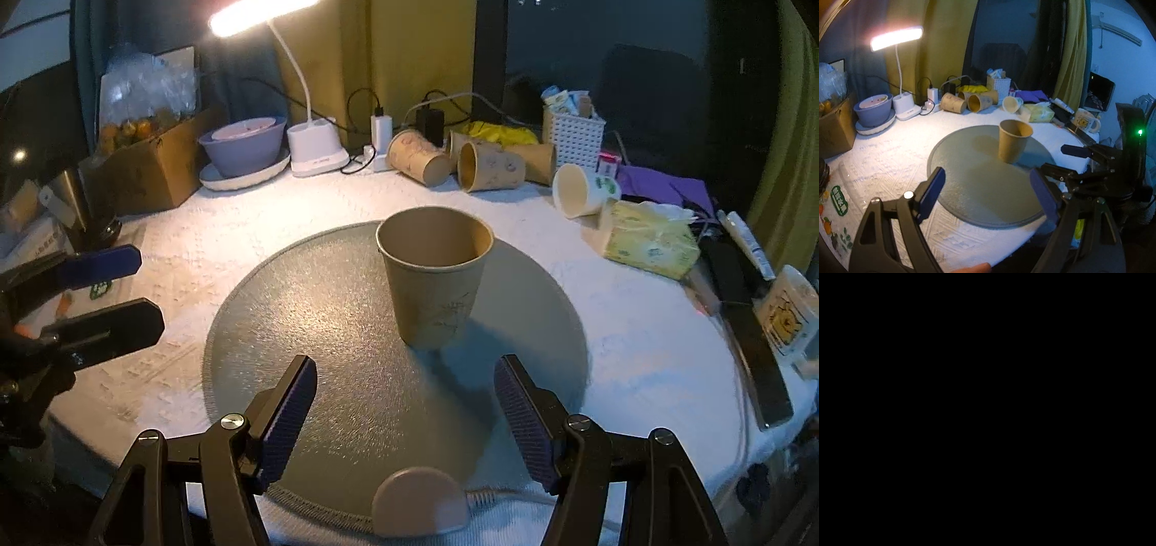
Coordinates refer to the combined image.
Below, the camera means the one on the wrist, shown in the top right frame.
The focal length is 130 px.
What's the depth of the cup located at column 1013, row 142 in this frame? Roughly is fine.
The cup located at column 1013, row 142 sits about 24 cm away.
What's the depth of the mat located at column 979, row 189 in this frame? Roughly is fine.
The mat located at column 979, row 189 sits about 22 cm away.
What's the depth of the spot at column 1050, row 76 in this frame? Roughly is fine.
The spot at column 1050, row 76 sits about 99 cm away.
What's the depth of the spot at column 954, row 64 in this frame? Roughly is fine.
The spot at column 954, row 64 sits about 49 cm away.
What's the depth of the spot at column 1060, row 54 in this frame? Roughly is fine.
The spot at column 1060, row 54 sits about 85 cm away.
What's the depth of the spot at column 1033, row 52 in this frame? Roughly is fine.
The spot at column 1033, row 52 sits about 101 cm away.
